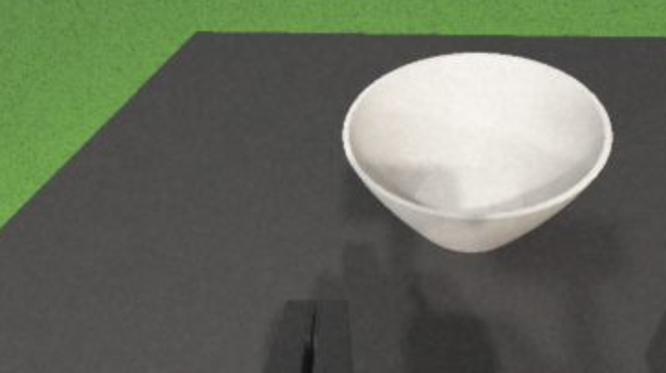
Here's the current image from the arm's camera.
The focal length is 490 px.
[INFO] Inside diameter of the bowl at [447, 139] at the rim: 5.4 inches
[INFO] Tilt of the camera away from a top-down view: 45°
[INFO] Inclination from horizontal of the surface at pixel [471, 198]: 0°
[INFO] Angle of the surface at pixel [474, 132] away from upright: 28°
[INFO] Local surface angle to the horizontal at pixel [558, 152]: 64°
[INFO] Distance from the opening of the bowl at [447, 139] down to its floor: 2.7 inches
